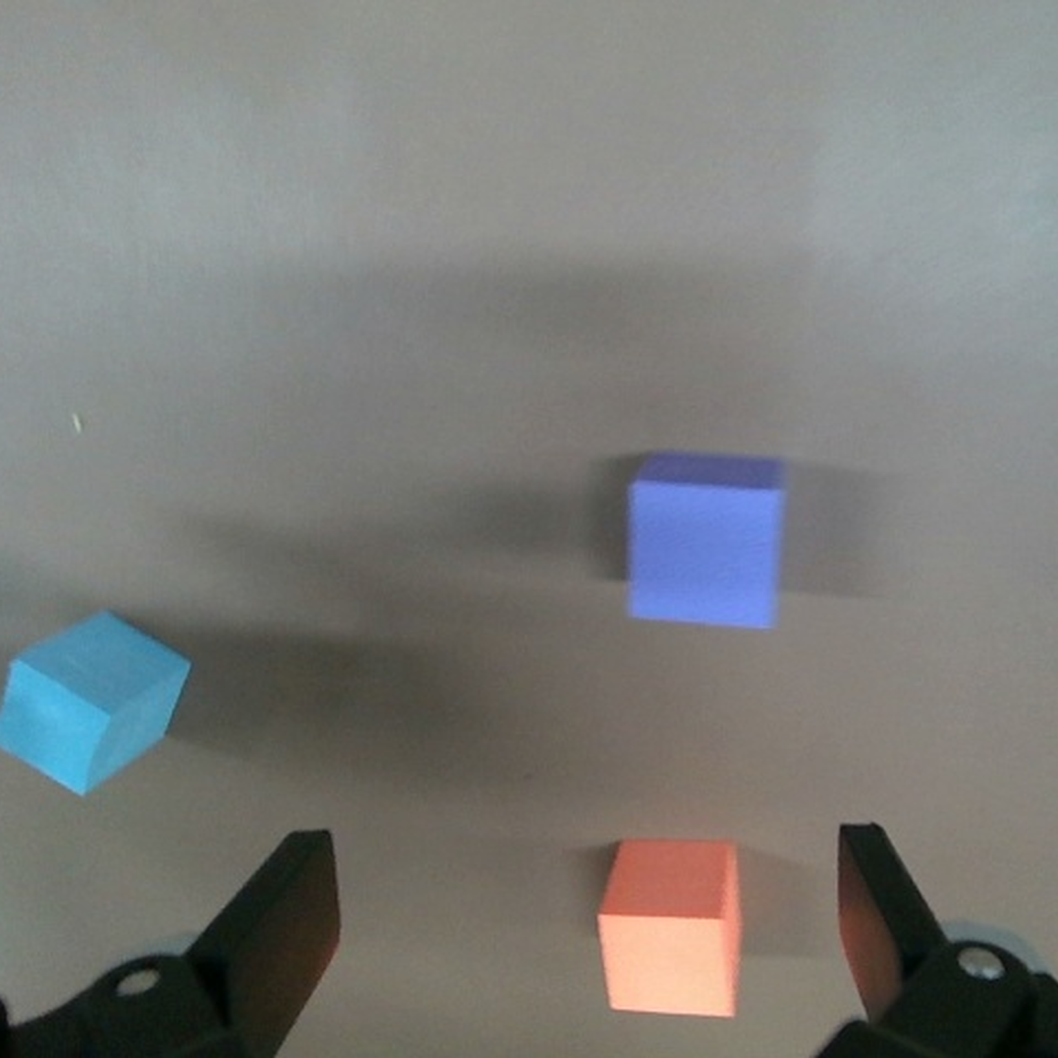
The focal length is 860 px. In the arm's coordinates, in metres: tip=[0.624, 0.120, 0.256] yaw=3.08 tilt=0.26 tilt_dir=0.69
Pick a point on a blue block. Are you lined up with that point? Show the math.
Blue block: at (706, 512)
Going straight down, the gripper lands at: (703, 543)
Error right in the picture ≈ 0.001 m
Error up in the picture ≈ 0.013 m
Picture right, in the arm's axes = (cos(yaw), sin(yaw)) = (cos(3.08), sin(3.08)) = (-0.998, 0.062)
Picture up, in the arm's axes = (-sin(yaw), cos(yaw)) = (-0.062, -0.998)
Move = error right × picture right + error up × picture up = 0.001 × (-0.998, 0.062) + 0.013 × (-0.062, -0.998) = (-0.002, -0.013) m
Target = tip + move = (0.624, 0.120) + (-0.002, -0.013) = (0.622, 0.107) m
Length of the move = √((-0.002)² + (-0.013)²) = 0.013 m
Lined up (within 0.02 m)? 0.013 < 0.02, so yes
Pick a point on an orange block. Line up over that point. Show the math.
Orange block: at (671, 913)
Going straight down, the gripper lands at: (703, 543)
Error right in the picture ≈ -0.015 m
Error up in the picture ≈ -0.193 m
Picture right, in the arm's axes = (cos(yaw), sin(yaw)) = (cos(3.08), sin(3.08)) = (-0.998, 0.062)
Picture up, in the arm's axes = (-sin(yaw), cos(yaw)) = (-0.062, -0.998)
Move = error right × picture right + error up × picture up = -0.015 × (-0.998, 0.062) + (-0.193) × (-0.062, -0.998) = (0.027, 0.192) m
Target = tip + move = (0.624, 0.120) + (0.027, 0.192) = (0.651, 0.312) m
Length of the move = √(0.027² + 0.192²) = 0.194 m
Already lined up (within 0.02 m)? 0.194 ≥ 0.02, so no
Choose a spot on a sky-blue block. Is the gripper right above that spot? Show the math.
Sky-blue block: at (93, 693)
Going straight down, the gripper lands at: (703, 543)
Error right in the picture ≈ -0.320 m
Error up in the picture ≈ -0.101 m
Picture right, in the arm's axes = (cos(yaw), sin(yaw)) = (cos(3.08), sin(3.08)) = (-0.998, 0.062)
Picture up, in the arm's axes = (-sin(yaw), cos(yaw)) = (-0.062, -0.998)
Move = error right × picture right + error up × picture up = -0.320 × (-0.998, 0.062) + (-0.101) × (-0.062, -0.998) = (0.326, 0.081) m
Target = tip + move = (0.624, 0.120) + (0.326, 0.081) = (0.950, 0.201) m
Length of the move = √(0.326² + 0.081²) = 0.336 m
Lined up (within 0.02 m)? 0.336 ≥ 0.02, so no
